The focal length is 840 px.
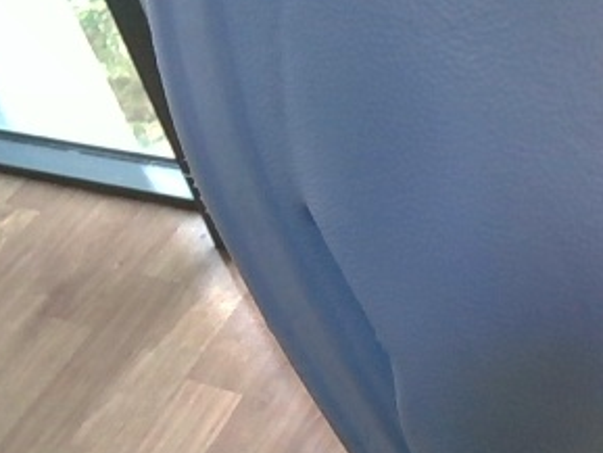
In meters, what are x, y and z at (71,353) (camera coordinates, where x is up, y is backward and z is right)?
(-0.191, -1.268, -0.337)

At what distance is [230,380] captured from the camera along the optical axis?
1143 millimetres

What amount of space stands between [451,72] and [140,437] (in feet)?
3.589

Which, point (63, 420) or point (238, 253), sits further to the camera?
point (63, 420)

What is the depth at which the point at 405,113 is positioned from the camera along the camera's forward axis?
0.080 metres

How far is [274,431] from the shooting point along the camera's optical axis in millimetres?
1058

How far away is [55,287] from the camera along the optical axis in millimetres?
1403

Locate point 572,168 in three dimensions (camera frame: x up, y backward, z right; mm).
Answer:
(5, -73, 24)

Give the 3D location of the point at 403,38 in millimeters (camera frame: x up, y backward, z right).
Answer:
(17, -80, 10)

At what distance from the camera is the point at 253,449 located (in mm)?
1043

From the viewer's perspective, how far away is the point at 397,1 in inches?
3.15

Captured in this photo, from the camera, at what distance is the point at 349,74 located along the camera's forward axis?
0.084 metres

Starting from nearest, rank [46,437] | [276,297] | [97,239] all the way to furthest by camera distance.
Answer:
[276,297]
[46,437]
[97,239]

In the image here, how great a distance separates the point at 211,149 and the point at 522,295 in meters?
0.042

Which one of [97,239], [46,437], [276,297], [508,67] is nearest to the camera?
[508,67]

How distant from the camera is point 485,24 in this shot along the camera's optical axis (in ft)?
0.251

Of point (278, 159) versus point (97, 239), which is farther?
point (97, 239)

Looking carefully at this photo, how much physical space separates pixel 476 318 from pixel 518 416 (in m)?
0.010

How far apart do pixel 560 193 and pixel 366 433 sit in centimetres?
3.9

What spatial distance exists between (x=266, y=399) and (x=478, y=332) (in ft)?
3.443

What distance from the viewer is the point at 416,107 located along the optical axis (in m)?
0.079

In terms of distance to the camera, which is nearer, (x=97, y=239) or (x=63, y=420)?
(x=63, y=420)
